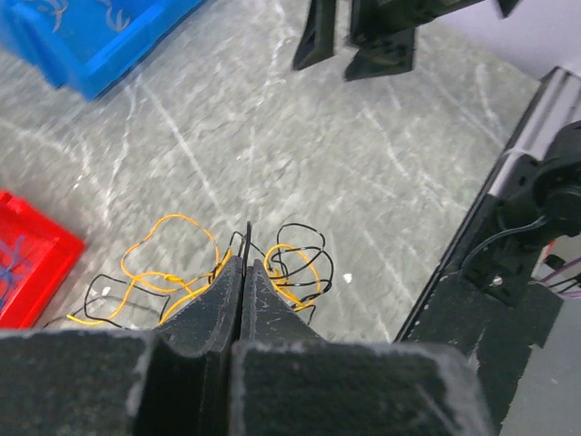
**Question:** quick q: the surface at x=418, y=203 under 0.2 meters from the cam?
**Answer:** no

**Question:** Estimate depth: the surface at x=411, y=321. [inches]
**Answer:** 16.2 inches

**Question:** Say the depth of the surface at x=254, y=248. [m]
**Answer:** 0.413 meters

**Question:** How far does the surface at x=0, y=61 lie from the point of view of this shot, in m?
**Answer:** 0.447 meters

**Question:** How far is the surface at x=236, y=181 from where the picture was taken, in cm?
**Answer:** 44.0 centimeters

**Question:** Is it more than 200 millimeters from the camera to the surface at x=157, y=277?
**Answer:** yes

